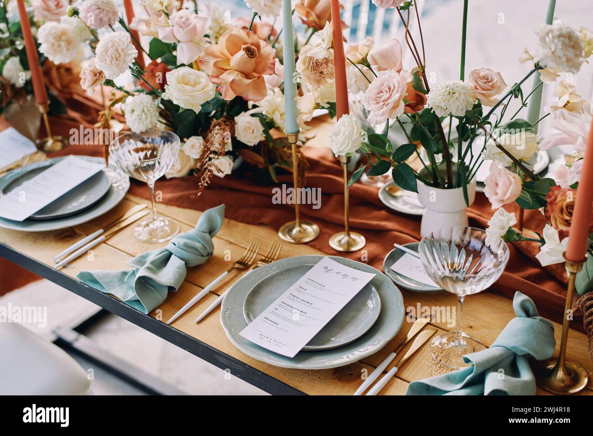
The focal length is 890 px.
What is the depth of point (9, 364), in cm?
149.9
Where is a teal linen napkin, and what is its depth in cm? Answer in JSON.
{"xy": [159, 266], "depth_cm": 140.8}
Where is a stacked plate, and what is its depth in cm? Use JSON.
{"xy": [336, 334], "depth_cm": 124.9}
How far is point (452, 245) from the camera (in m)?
1.26
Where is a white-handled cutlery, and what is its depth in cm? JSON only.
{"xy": [102, 238], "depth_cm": 152.5}
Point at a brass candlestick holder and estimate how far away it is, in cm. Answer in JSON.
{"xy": [297, 225], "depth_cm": 152.2}
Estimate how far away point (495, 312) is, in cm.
130.5
